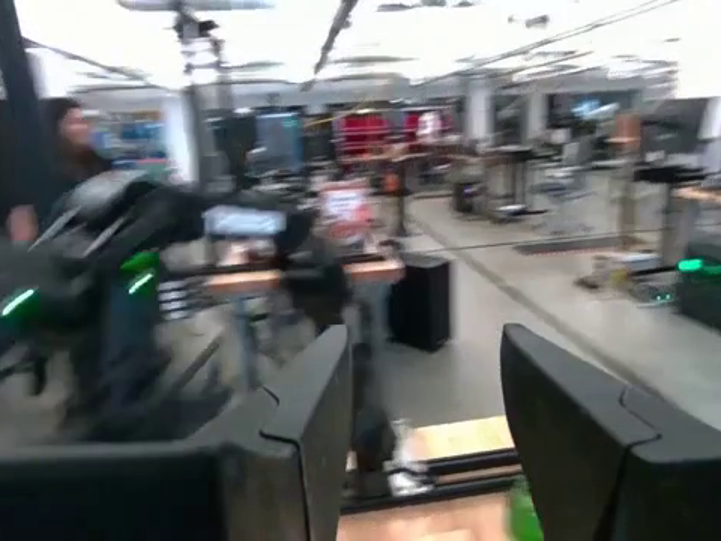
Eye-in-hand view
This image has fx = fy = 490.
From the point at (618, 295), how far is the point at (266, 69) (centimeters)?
445.3 centimeters
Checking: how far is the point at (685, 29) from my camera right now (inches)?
180.0 inches
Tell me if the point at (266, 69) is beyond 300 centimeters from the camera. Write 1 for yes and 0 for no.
1
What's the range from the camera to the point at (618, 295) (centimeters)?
392.9 centimeters
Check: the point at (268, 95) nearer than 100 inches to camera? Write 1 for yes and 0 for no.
0
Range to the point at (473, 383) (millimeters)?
2781 millimeters
